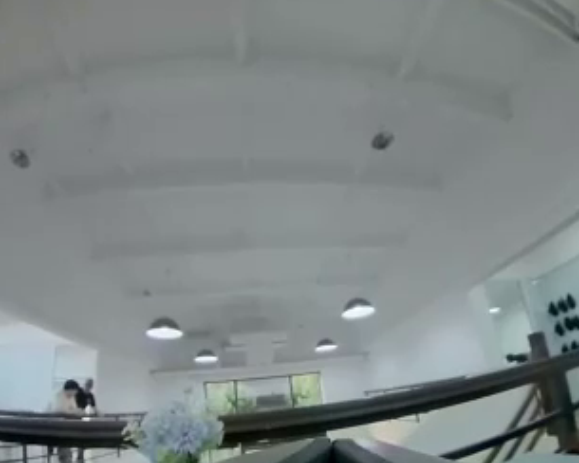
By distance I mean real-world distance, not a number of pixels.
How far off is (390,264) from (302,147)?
2899 mm

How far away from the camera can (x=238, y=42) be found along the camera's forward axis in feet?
6.995

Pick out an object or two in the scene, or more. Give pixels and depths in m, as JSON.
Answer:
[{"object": "railing", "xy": [469, 397], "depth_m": 0.739}]

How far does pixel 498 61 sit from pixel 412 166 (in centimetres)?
145.9

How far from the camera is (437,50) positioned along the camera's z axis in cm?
215.4

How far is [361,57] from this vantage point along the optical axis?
2266 millimetres

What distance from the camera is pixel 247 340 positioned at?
551.8cm

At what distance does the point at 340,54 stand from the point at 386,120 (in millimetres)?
837

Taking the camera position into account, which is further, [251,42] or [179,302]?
[179,302]

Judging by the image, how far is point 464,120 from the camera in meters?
2.703

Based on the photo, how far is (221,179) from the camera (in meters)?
3.295

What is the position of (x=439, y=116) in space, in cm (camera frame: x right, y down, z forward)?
(147.9, -123.2, 269.9)

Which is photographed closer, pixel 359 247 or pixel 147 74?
pixel 147 74

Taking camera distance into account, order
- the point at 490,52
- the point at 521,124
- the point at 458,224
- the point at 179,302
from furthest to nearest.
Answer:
the point at 179,302 → the point at 458,224 → the point at 521,124 → the point at 490,52

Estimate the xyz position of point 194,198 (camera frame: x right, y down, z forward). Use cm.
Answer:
(-111.6, -41.1, 341.2)

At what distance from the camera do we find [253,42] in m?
2.146

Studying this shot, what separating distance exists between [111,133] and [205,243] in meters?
1.959

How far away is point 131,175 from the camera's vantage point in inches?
121.42
